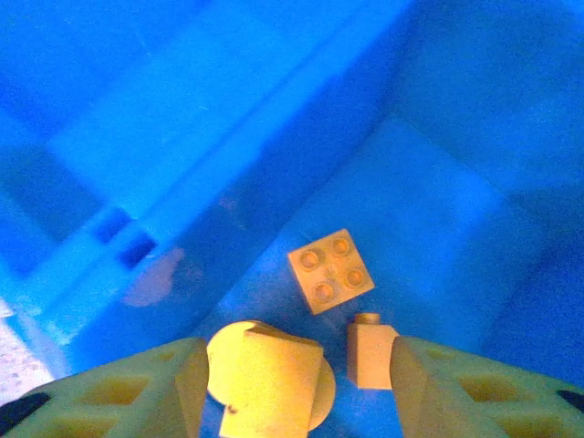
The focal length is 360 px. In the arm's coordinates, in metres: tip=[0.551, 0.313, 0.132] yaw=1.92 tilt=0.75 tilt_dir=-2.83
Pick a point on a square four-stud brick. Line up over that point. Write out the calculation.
Square four-stud brick: pixel (330, 271)
Spot straight below the gripper: (294, 347)
Error right in the image ≈ 0.018 m
Error up in the image ≈ 0.033 m
Image right, in the arm's axes = (cos(yaw), sin(yaw)) = (cos(1.92), sin(1.92)) = (-0.342, 0.940)
Image up, in the arm's axes = (-sin(yaw), cos(yaw)) = (-0.940, -0.342)
Move = error right · image right + error up · image up = 0.018 · (-0.342, 0.940) + 0.033 · (-0.940, -0.342) = (-0.037, 0.006) m
Target = tip + move = (0.551, 0.313) + (-0.037, 0.006) = (0.514, 0.319) m
Distance to move = √((-0.037)² + 0.006²) = 0.037 m
Lined up to begin with (within 0.02 m)? 0.037 ≥ 0.02, so no
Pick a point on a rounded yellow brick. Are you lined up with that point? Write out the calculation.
Rounded yellow brick: pixel (270, 379)
Spot straight below the gripper: (294, 347)
Error right in the image ≈ -0.009 m
Error up in the image ≈ -0.012 m
Image right, in the arm's axes = (cos(yaw), sin(yaw)) = (cos(1.92), sin(1.92)) = (-0.342, 0.940)
Image up, in the arm's axes = (-sin(yaw), cos(yaw)) = (-0.940, -0.342)
Move = error right · image right + error up · image up = -0.009 · (-0.342, 0.940) + (-0.012) · (-0.940, -0.342) = (0.014, -0.004) m
Target = tip + move = (0.551, 0.313) + (0.014, -0.004) = (0.565, 0.309) m
Distance to move = √(0.014² + (-0.004)²) = 0.015 m
Lined up (within 0.02 m)? 0.015 < 0.02, so yes
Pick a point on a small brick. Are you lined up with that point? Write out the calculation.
Small brick: pixel (370, 351)
Spot straight below the gripper: (294, 347)
Error right in the image ≈ 0.036 m
Error up in the image ≈ -0.004 m
Image right, in the arm's axes = (cos(yaw), sin(yaw)) = (cos(1.92), sin(1.92)) = (-0.342, 0.940)
Image up, in the arm's axes = (-sin(yaw), cos(yaw)) = (-0.940, -0.342)
Move = error right · image right + error up · image up = 0.036 · (-0.342, 0.940) + (-0.004) · (-0.940, -0.342) = (-0.009, 0.035) m
Target = tip + move = (0.551, 0.313) + (-0.009, 0.035) = (0.542, 0.348) m
Distance to move = √((-0.009)² + 0.035²) = 0.036 m
Lined up (within 0.02 m)? 0.036 ≥ 0.02, so no
